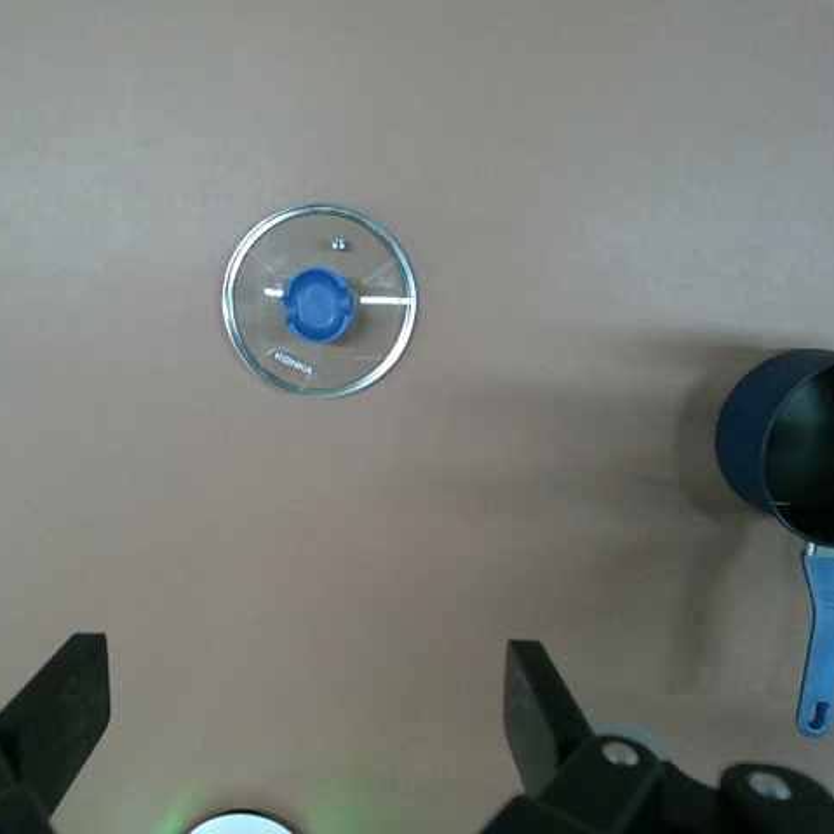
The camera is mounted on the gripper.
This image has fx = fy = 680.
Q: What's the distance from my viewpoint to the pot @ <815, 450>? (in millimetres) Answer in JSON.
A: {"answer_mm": 635}
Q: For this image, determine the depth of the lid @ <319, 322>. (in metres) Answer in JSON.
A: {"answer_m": 0.557}
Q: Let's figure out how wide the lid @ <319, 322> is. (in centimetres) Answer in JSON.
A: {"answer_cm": 17.2}
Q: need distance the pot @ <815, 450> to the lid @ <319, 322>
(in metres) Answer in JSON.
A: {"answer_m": 0.486}
